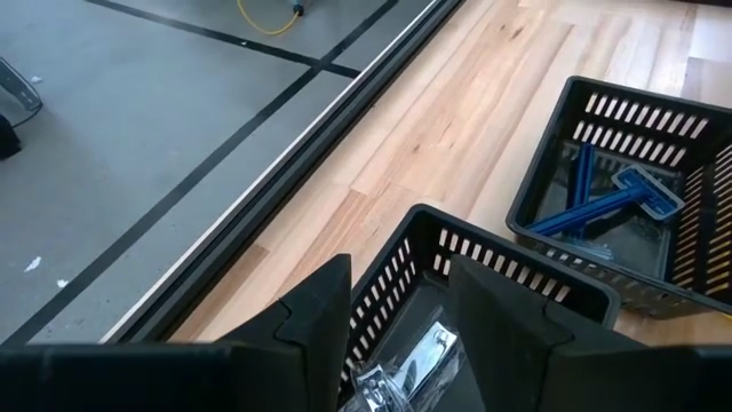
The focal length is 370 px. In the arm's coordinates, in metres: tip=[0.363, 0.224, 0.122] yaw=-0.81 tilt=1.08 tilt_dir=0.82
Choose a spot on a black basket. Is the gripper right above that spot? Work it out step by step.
Black basket: at (654, 131)
Spot straight below the gripper: (411, 393)
Error right in the picture: about 0.190 m
Error up in the picture: about 0.164 m
Picture right, in the arm's axes = (cos(yaw), sin(yaw)) = (cos(-0.81), sin(-0.81)) = (0.689, -0.724)
Picture up, in the arm's axes = (-sin(yaw), cos(yaw)) = (0.724, 0.689)
Move = error right * picture right + error up * picture up = 0.190 * (0.689, -0.724) + 0.164 * (0.724, 0.689) = (0.250, -0.025) m
Target = tip + move = (0.363, 0.224) + (0.250, -0.025) = (0.613, 0.199) m
Distance to move = sqrt(0.250^2 + (-0.025)^2) = 0.251 m
Lined up (within 0.02 m)? 0.251 >= 0.02, so no
